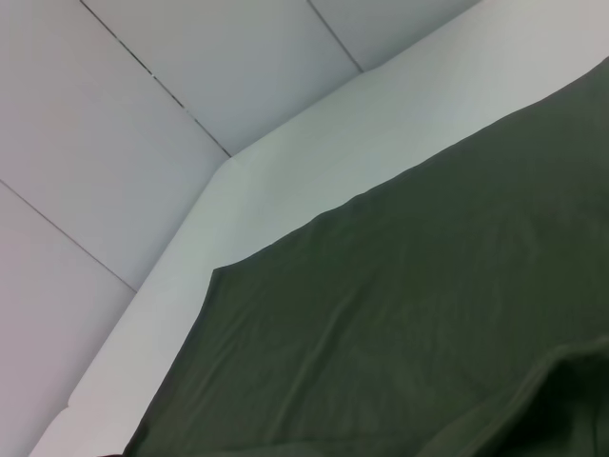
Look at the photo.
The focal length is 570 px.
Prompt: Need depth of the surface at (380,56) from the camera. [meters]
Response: It's 0.951 meters away.

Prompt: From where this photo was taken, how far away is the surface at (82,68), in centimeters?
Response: Looks like 104.6 centimeters.

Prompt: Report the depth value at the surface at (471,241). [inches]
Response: Roughly 18.0 inches from the viewpoint.

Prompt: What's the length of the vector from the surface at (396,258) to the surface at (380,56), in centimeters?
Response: 53.8 centimeters or so.

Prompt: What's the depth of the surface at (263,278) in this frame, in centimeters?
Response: The surface at (263,278) sits about 68.0 centimeters away.

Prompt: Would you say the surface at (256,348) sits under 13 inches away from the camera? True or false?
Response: False

